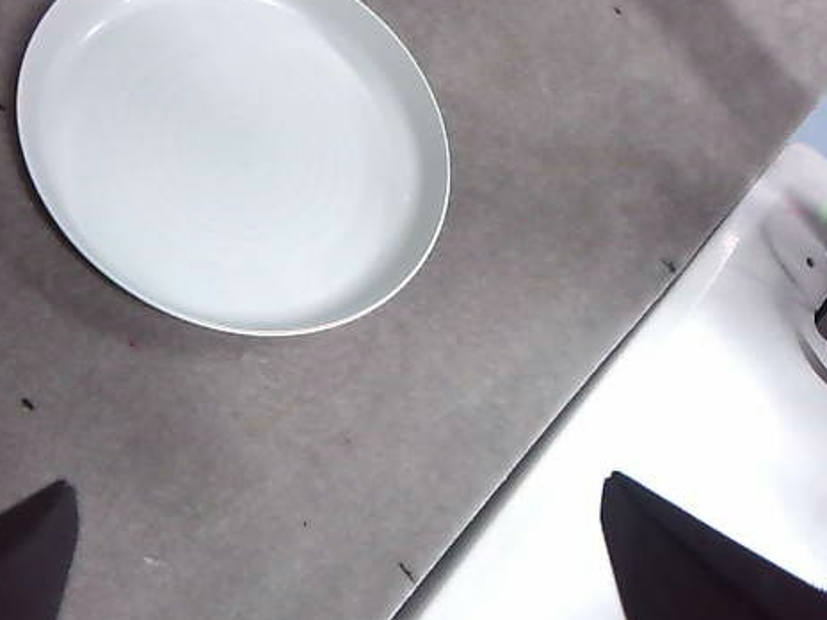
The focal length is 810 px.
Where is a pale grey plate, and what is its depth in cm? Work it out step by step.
Pixel: (232, 135)
Endpoints: (31, 37), (435, 239)
Size in the image = sqrt((435 - 31)**2 + (239 - 37)**2) = 452 px
Actual size ~ 18.9 cm
Depth = focal length * actual size / size in the image = 810 * 18.9 / 452 = 33.9 cm
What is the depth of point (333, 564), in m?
0.32
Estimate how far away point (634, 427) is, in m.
0.39
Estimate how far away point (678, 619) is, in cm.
9.8
